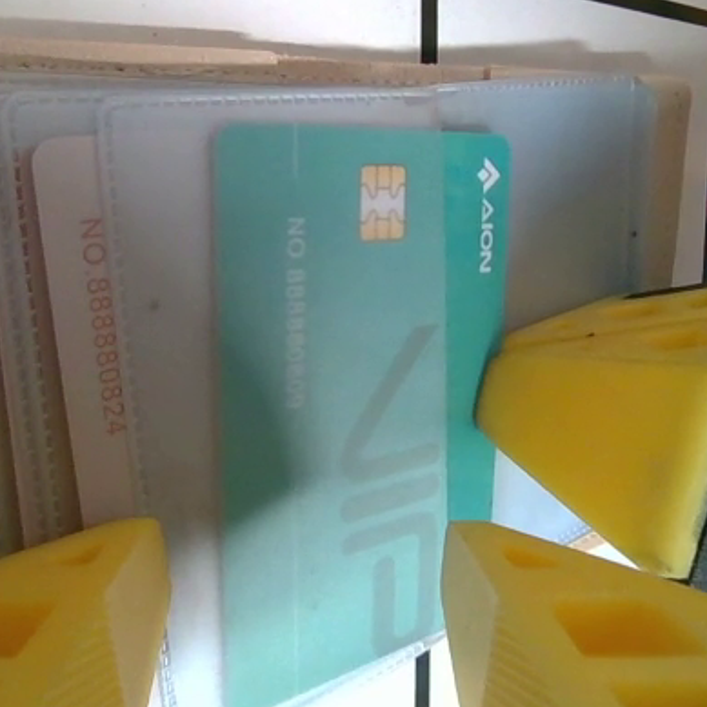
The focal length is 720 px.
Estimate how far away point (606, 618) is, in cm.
7.1
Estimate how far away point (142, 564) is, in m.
0.085
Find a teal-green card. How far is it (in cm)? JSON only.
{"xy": [360, 242], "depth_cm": 10.4}
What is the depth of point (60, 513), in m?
0.091
